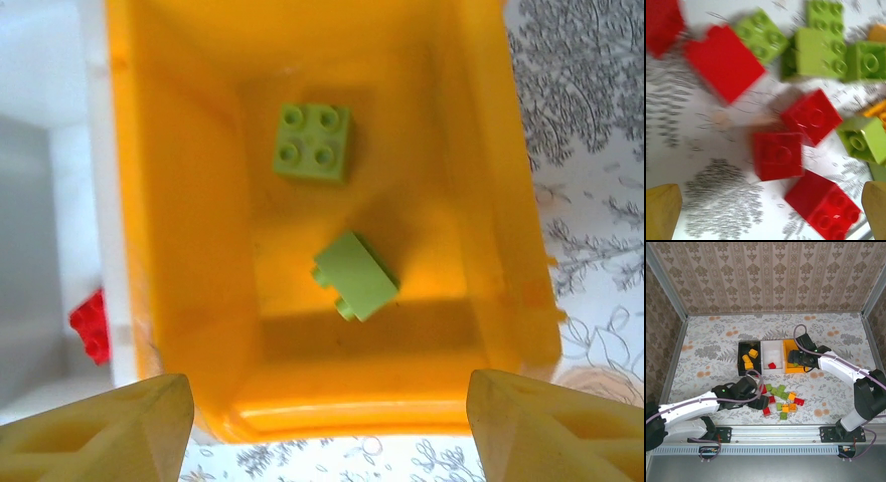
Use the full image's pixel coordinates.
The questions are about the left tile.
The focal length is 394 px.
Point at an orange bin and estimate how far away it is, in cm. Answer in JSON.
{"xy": [181, 251], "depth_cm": 14.2}
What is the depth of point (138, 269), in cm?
12.3
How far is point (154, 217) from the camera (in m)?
0.13
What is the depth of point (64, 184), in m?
0.23
